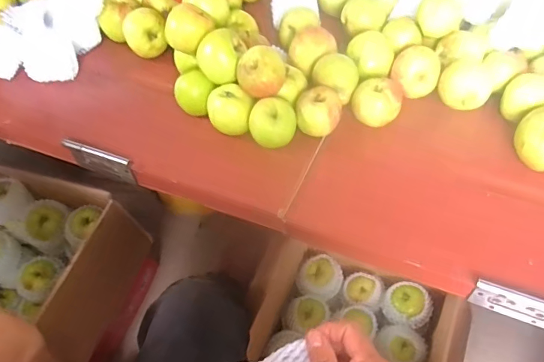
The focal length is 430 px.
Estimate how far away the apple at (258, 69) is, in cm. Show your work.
Edges: (261, 45), (261, 99)
Real size ≈ 6.7 cm
Size in pixels = 99 - 45 = 54 px
Distance = focal length * real size / size in pixels = 430 * 6.7 / 54 = 53.4 cm
